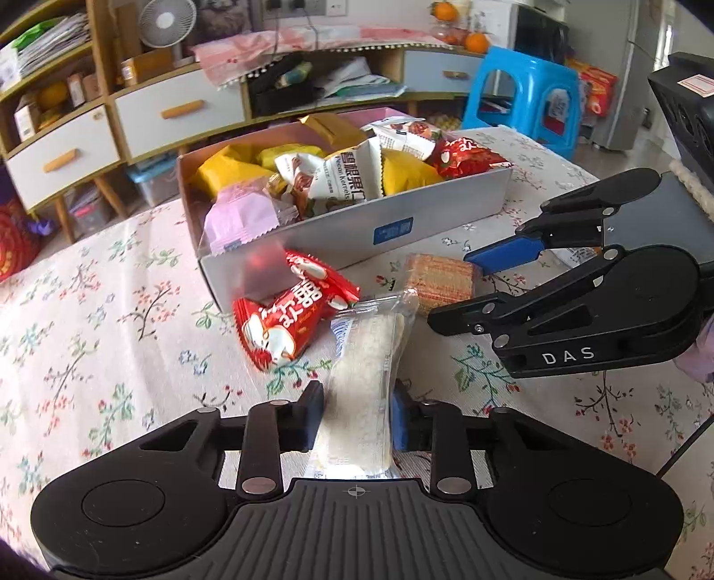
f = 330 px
Pixel (476, 179) is at a depth of 22.9 cm.
Pixel (258, 367) is at a depth of 17.6 cm.
Pixel (209, 343) is at a depth of 18.8 cm.
Pixel (259, 74) is at a depth of 74.8 cm.
Pixel (398, 64) is at a depth of 91.4 cm.
Pixel (368, 443) is at a depth of 12.3 cm.
Pixel (209, 343) lies at a distance from pixel (259, 74) of about 90.6 cm.
